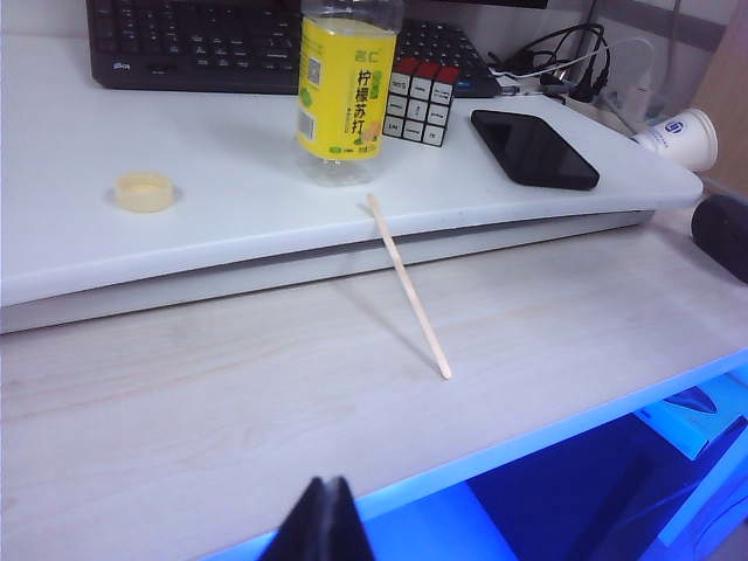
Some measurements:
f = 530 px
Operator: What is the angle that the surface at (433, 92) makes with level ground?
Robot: 89 degrees.
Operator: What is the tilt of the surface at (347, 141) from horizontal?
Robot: 90 degrees.
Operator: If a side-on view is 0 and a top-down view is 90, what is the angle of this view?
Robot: 37 degrees.
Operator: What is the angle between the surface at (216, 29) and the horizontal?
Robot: 15 degrees.
